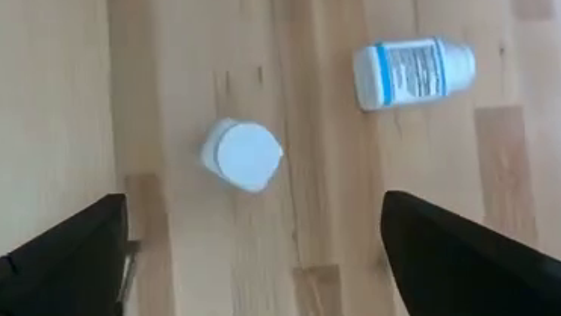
For a robot that picked up the white cap seen at (241, 150), which way would it carry it to reach the bottle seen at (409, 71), left or right in the frame? Answer: Right.
With an aperture of 2 cm, is the gripper too narrow for the bottle? Answer: Yes.
vertically in the picture, does the bottle go down or up to reach the white cap seen at (241, 150)? Answer: Down.
